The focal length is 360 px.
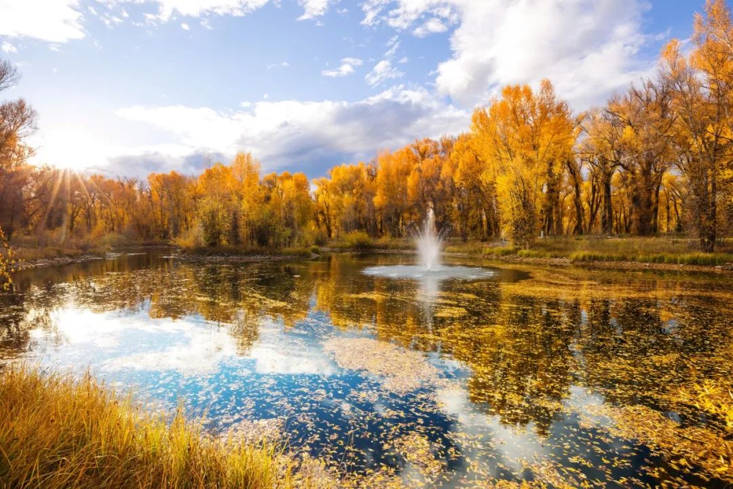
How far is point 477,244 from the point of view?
34.4 metres

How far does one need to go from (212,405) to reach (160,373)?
184 centimetres

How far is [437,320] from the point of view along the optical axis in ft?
32.1

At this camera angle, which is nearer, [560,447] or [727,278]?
[560,447]

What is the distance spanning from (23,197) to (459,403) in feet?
131

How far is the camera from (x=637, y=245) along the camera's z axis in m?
22.5

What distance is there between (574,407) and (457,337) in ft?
11.0

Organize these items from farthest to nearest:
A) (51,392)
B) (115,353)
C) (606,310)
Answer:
(606,310)
(115,353)
(51,392)

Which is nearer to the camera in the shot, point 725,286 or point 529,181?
point 725,286

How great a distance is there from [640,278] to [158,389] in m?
19.4

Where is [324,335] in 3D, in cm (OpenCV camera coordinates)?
(-102, 218, 867)

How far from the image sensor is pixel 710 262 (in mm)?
18531

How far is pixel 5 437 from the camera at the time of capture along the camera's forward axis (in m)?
2.80

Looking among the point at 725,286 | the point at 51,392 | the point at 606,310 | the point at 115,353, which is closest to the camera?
the point at 51,392

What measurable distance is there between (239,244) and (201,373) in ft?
88.6

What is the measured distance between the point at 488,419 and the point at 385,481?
1.82 meters

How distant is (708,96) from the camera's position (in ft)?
63.1

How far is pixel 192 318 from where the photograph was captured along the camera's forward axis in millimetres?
10227

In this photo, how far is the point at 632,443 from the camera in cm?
407

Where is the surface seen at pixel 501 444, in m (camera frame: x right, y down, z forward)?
(1.53, 2.26, 4.07)

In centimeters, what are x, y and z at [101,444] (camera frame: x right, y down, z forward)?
(-221, 167, 300)

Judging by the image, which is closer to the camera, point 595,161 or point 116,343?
point 116,343

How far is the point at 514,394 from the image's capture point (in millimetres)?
5309
